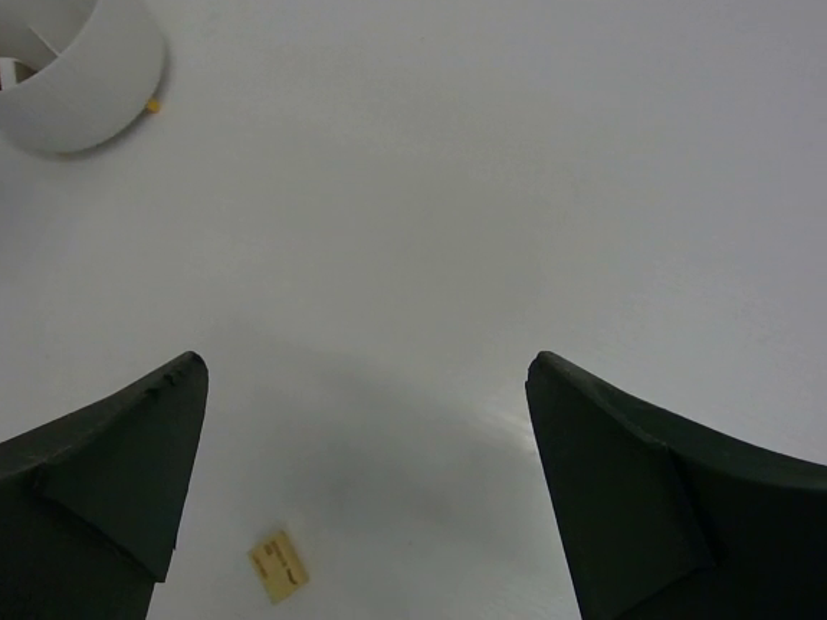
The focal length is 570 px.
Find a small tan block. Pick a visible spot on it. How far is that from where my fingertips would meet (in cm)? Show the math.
Where the fingertips would meet: pixel (366, 367), depth ≈ 14.9 cm
Small tan block: pixel (282, 573), depth ≈ 31.1 cm
Ahead = object depth − fingertip depth = 31.1 − 14.9 = 16.2 cm
Right of the fingertips ≈ -4.9 cm
Down from the fingertips ≈ 14.0 cm
Straight-line distance = √(ahead² + right² + down²) = √(16.2² + (-4.9)² + 14.0²) = 22.0 cm
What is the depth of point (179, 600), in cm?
32.8
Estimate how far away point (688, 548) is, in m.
0.07
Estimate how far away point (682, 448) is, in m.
0.08
